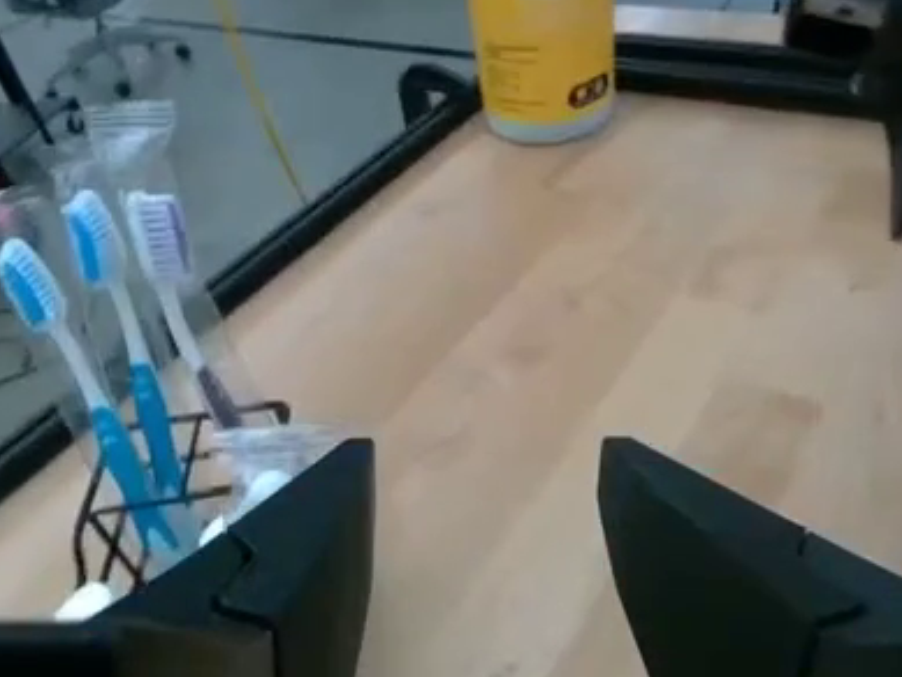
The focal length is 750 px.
> Find: distance between gripper tips and the toothbrush at (x=154, y=209). I need it in inches. Roughly is fine. Tell me briefly.
Around 6 inches, I'd say.
